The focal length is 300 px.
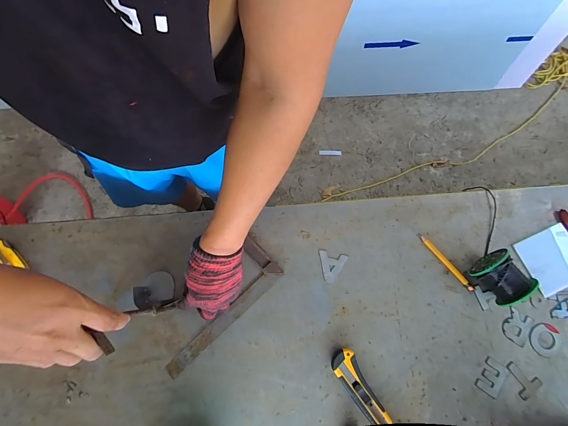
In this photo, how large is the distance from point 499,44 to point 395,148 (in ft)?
1.86

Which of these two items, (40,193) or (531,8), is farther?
(40,193)

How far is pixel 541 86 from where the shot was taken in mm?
1487

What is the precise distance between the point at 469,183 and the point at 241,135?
1371 millimetres

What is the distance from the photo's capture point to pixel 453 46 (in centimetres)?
129.9

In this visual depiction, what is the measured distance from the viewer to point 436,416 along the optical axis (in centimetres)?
49.6

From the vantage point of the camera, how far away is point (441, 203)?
0.58 meters

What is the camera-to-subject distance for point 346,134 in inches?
56.37

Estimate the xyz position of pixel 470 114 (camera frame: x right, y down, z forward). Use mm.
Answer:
(904, -477, 1464)

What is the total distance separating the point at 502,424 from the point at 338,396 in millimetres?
272

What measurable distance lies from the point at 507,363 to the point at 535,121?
1.41 metres

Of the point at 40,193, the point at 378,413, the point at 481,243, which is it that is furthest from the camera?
the point at 40,193

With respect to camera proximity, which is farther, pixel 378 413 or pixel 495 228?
pixel 495 228

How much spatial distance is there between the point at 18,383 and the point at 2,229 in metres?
0.27

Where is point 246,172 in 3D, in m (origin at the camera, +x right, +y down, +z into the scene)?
(-0.042, -0.046, 0.345)

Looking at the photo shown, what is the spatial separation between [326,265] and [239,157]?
0.29m

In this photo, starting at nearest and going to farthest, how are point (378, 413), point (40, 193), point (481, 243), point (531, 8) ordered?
point (378, 413) → point (481, 243) → point (531, 8) → point (40, 193)

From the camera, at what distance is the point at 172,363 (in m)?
0.51

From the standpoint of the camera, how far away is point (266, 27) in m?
0.23

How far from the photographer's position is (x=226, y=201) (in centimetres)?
38.8

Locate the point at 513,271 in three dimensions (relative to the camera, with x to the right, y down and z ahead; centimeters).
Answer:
(37.9, 9.6, 49.9)

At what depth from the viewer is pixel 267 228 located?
56.5 centimetres

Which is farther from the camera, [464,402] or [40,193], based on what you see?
[40,193]
